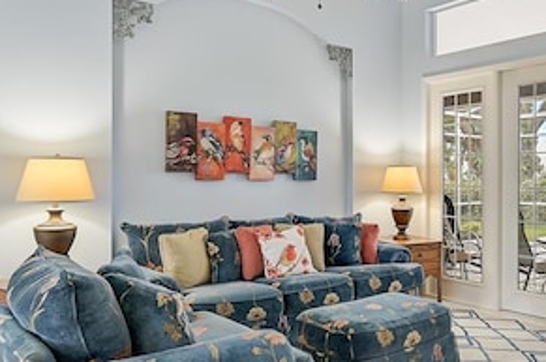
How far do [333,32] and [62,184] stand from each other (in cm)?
291

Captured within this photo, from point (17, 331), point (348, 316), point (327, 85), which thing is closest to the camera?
point (17, 331)

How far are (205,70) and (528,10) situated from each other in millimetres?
3004

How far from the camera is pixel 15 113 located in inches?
160

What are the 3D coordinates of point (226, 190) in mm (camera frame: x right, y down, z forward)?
(-361, 81, 4886)

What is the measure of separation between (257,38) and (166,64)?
900 mm

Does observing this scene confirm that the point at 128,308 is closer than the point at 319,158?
Yes

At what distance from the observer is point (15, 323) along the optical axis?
2202mm

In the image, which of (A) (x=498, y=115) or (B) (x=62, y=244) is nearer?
(B) (x=62, y=244)

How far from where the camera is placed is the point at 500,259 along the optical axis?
4866 mm

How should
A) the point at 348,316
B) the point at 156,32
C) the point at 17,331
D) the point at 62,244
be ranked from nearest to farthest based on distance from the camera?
the point at 17,331, the point at 348,316, the point at 62,244, the point at 156,32

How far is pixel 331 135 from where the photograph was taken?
5.45 metres

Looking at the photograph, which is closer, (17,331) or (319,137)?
(17,331)

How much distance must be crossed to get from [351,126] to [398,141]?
2.25 feet

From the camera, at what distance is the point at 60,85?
418cm

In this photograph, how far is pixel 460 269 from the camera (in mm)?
5293

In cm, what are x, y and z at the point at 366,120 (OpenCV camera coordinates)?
(101, -63, 560)

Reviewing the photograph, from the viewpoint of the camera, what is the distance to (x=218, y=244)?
4248mm

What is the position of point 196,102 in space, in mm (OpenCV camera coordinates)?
(-594, -661, 4753)

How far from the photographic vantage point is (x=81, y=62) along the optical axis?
4.25m

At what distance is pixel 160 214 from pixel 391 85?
9.18 ft

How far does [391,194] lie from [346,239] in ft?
3.83

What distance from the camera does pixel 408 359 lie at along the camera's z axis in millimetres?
3106
